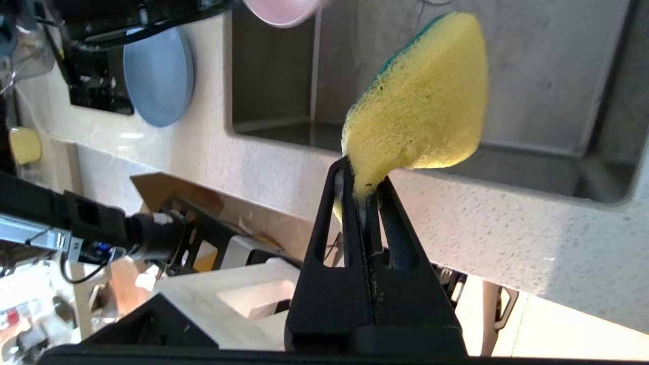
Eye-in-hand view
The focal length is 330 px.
the grey-blue plate depth value: 595 mm
